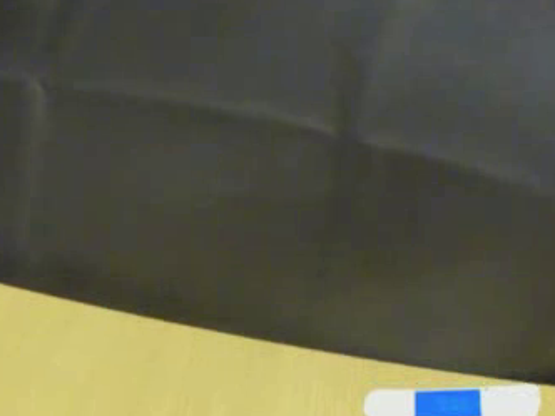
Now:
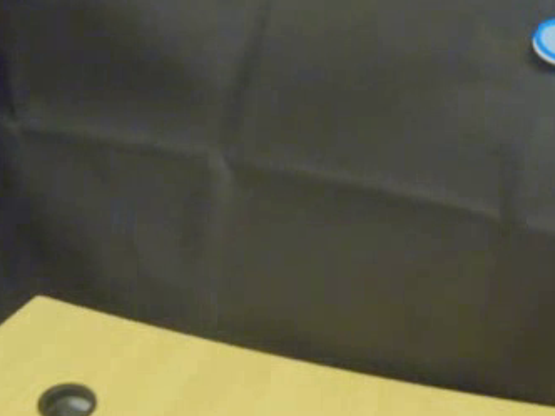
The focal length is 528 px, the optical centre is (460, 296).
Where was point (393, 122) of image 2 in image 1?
[222, 30]
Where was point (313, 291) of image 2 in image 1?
[131, 229]
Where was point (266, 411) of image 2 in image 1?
[55, 370]
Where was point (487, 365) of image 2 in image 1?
[329, 313]
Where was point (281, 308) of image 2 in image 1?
[100, 250]
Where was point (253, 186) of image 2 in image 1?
[72, 111]
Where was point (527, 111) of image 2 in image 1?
[377, 12]
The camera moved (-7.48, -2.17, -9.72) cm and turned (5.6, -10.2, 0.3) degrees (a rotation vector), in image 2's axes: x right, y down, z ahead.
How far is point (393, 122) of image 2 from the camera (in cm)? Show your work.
Match in image 1: (222, 30)
Lens distortion: too large to triangulate
Depth ~ 56.9 cm
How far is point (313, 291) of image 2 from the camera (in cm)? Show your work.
Match in image 1: (131, 229)
Lens distortion: too large to triangulate
Depth ~ 63.4 cm
